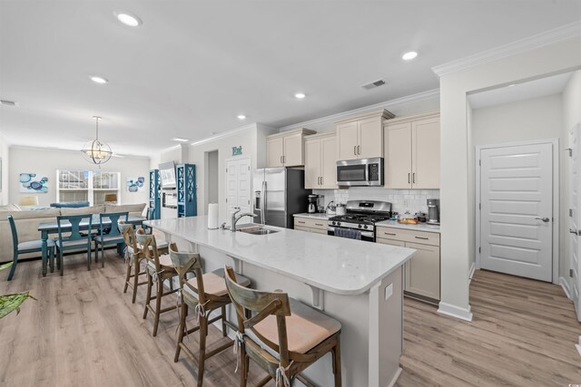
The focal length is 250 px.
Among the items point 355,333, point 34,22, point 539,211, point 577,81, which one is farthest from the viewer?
point 539,211

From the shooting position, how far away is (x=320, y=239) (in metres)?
2.29

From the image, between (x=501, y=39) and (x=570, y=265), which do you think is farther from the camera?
(x=570, y=265)

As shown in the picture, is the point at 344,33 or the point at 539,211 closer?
the point at 344,33

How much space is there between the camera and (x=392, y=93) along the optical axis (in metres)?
3.54

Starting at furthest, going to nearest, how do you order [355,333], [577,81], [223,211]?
[223,211] > [577,81] > [355,333]

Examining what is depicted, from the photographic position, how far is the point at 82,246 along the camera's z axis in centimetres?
424

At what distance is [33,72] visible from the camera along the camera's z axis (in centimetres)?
285

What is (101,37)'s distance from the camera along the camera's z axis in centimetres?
221

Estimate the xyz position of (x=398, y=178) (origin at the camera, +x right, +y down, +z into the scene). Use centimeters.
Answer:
(152, -21, 352)

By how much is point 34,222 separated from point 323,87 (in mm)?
5682

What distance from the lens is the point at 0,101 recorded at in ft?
12.4

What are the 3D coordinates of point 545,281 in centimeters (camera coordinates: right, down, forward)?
(374, 129, 364)

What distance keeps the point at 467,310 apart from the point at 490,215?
7.22 feet

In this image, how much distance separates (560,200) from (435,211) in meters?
1.90

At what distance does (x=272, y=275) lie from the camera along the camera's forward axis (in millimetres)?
1945

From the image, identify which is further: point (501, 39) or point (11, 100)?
point (11, 100)

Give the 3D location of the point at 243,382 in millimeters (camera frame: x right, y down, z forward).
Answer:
(-260, 1050, 1382)

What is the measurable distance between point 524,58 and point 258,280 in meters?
3.16

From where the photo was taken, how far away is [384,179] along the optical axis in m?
3.68

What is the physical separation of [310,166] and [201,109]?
2155mm

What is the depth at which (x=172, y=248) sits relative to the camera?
1940 millimetres

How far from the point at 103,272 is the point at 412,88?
5.61 meters
